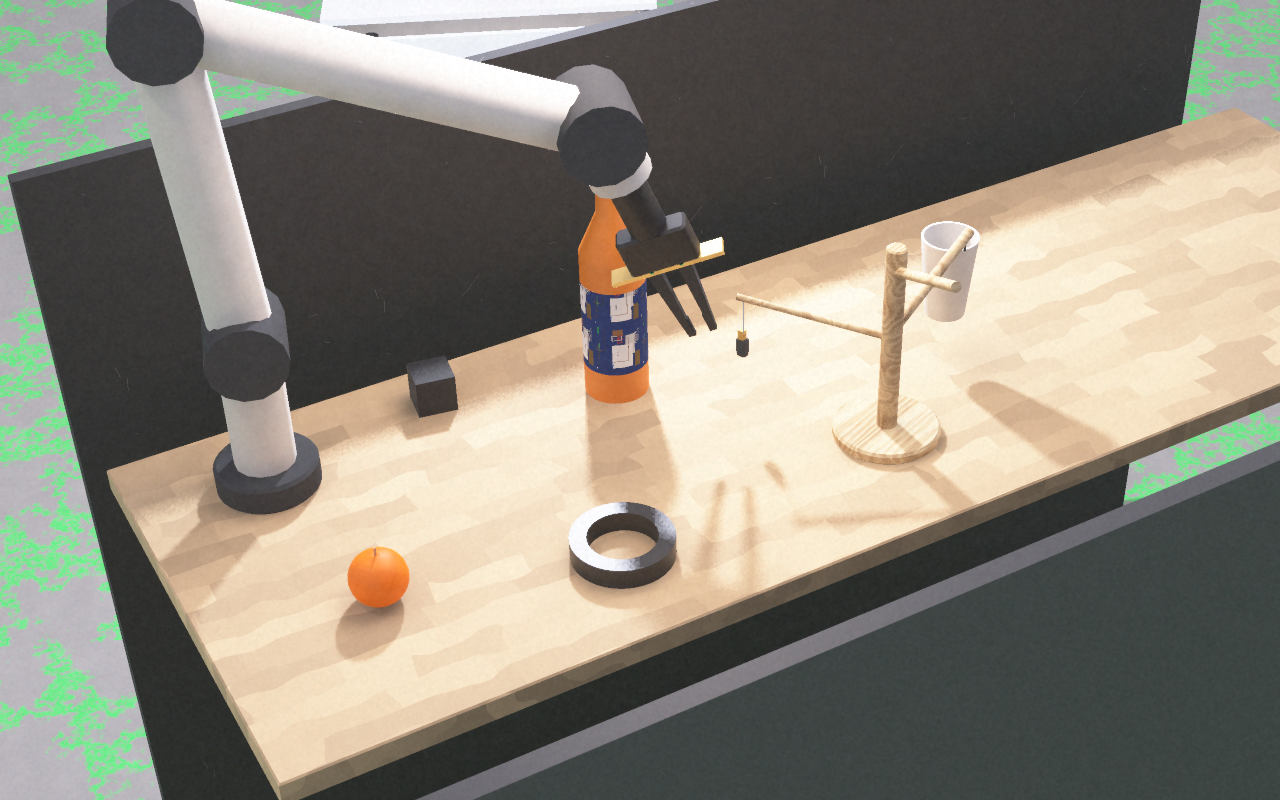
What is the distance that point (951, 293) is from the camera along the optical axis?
218.7cm

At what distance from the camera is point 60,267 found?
2116 mm

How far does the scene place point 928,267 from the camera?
7.149 ft

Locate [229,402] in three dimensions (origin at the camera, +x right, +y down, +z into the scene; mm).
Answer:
(-435, 3, 2025)

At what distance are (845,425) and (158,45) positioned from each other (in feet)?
2.825

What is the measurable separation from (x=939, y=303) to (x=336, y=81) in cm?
76.4

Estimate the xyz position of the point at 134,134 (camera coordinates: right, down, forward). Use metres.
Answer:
(-1.220, -0.641, 4.612)

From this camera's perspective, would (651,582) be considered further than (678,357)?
No

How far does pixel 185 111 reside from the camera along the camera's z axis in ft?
5.955

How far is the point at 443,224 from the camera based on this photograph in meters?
2.340

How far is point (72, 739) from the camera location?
2963 millimetres

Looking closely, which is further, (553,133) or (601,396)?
(601,396)

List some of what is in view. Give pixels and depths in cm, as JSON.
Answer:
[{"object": "bottle", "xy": [611, 315], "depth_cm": 215.6}, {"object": "cup", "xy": [957, 270], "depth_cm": 216.6}]

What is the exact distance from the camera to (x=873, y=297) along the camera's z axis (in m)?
2.400

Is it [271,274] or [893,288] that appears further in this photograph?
[271,274]

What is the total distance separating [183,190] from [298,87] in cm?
15.8

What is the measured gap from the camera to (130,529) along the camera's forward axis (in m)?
2.340

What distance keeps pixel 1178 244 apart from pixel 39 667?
6.207 feet
